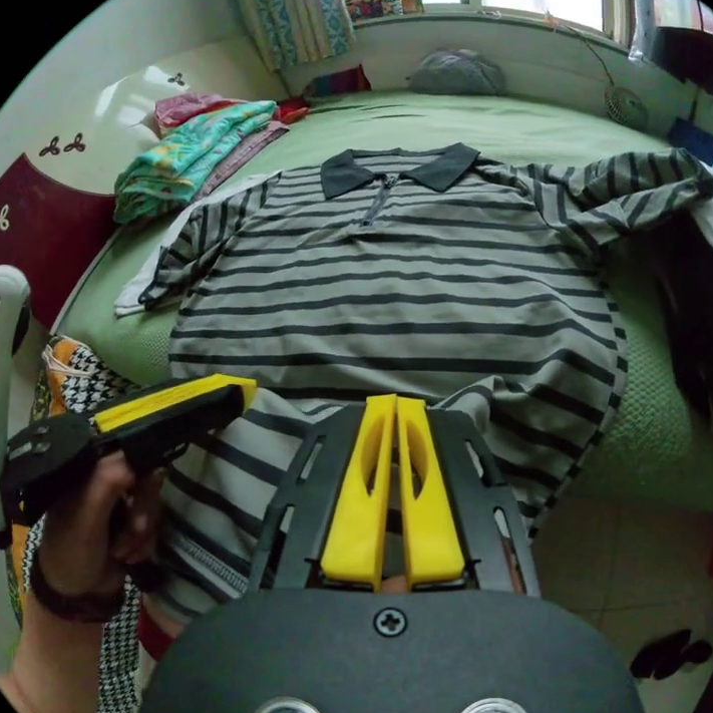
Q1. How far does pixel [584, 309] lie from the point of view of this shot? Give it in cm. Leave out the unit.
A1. 19.1

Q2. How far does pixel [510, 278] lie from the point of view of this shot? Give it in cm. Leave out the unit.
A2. 22.3

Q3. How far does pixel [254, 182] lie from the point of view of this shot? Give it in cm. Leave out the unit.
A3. 51.5

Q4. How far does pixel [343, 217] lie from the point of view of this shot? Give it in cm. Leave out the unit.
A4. 33.3

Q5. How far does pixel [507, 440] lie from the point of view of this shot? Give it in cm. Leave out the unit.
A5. 17.5

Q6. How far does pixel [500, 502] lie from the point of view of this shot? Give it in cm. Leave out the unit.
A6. 6.3

